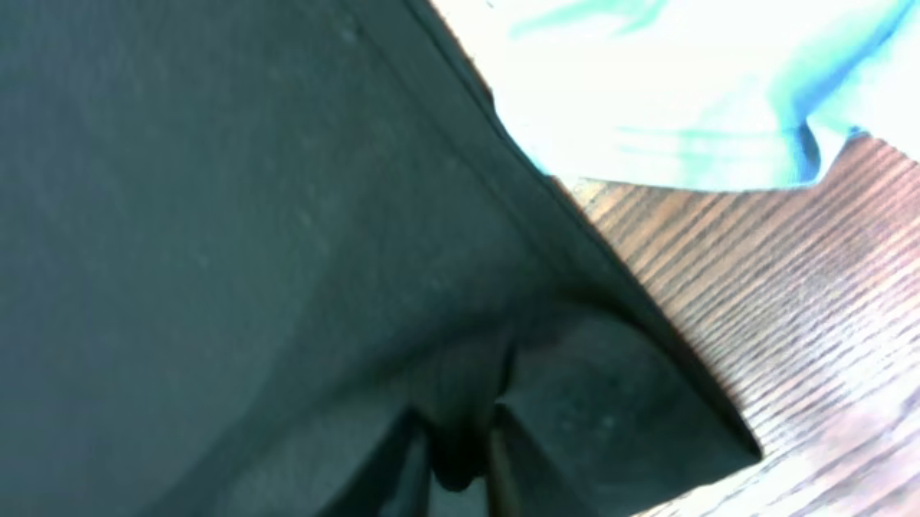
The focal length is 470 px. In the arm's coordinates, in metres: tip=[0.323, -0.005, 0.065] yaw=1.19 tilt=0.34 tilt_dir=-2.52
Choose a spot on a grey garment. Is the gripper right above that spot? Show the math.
Grey garment: pixel (282, 216)
Going straight down, the gripper lands at: (518, 306)
Offset right in the image ≈ -0.096 m
Offset up in the image ≈ 0.027 m
Image right, in the arm's axes = (cos(yaw), sin(yaw)) = (cos(1.19), sin(1.19)) = (0.372, 0.928)
Image up, in the arm's axes = (-sin(yaw), cos(yaw)) = (-0.928, 0.372)
Move = offset right × image right + offset up × image up = -0.096 × (0.372, 0.928) + 0.027 × (-0.928, 0.372) = (-0.061, -0.079) m
Goal = tip + move = (0.323, -0.005) + (-0.061, -0.079) = (0.262, -0.084) m
Length of the move = √((-0.061)² + (-0.079)²) = 0.100 m
Lined up (within 0.02 m)? 0.100 ≥ 0.02, so no
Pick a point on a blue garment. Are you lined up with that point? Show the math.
Blue garment: pixel (684, 94)
Going straight down, the gripper lands at: (518, 306)
Offset right in the image ≈ 0.045 m
Offset up in the image ≈ 0.070 m
Image right, in the arm's axes = (cos(yaw), sin(yaw)) = (cos(1.19), sin(1.19)) = (0.372, 0.928)
Image up, in the arm's axes = (-sin(yaw), cos(yaw)) = (-0.928, 0.372)
Move = offset right × image right + offset up × image up = 0.045 × (0.372, 0.928) + 0.070 × (-0.928, 0.372) = (-0.048, 0.068) m
Goal = tip + move = (0.323, -0.005) + (-0.048, 0.068) = (0.275, 0.063) m
Length of the move = √((-0.048)² + 0.068²) = 0.083 m
Lined up (within 0.02 m)? 0.083 ≥ 0.02, so no
